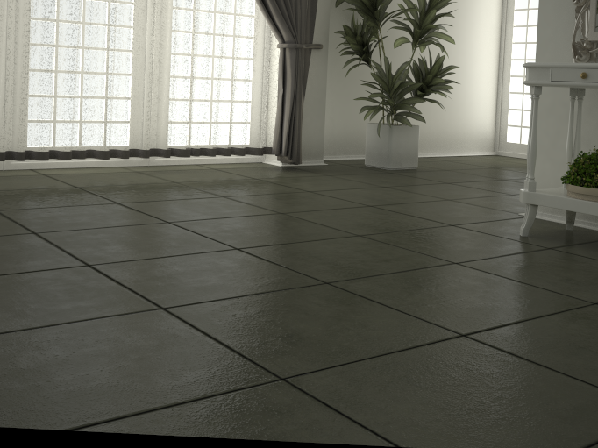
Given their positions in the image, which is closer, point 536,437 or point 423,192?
point 536,437

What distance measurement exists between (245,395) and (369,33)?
485cm

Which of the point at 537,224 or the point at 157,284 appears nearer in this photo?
the point at 157,284

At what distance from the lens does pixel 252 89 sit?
19.0 ft

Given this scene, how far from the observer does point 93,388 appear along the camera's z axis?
1.72 meters

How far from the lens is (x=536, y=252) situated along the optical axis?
3.21 m

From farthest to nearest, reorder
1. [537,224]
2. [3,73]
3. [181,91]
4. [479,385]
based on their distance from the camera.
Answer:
[181,91]
[3,73]
[537,224]
[479,385]

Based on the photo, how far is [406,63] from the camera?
5.75 metres

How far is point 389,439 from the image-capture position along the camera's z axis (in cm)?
151

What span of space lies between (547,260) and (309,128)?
3.37 m

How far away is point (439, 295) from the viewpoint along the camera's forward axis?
99.3 inches

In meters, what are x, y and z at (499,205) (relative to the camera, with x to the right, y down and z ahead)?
(1.17, -0.10, 4.47)

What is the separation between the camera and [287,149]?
5.69 m

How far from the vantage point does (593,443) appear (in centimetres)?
152

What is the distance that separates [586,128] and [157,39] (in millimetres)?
2964

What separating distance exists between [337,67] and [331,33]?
0.30 meters

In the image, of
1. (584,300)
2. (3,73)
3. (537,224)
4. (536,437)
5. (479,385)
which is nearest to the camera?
(536,437)

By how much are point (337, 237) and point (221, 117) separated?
2.55 metres

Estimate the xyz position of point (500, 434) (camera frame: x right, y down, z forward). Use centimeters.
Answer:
(39, 41, 155)

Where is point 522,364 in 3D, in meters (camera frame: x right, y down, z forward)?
(0.55, 0.34, 1.92)

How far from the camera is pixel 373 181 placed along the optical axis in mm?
5381

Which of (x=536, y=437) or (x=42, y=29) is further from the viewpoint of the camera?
(x=42, y=29)

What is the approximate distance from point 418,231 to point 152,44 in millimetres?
2564
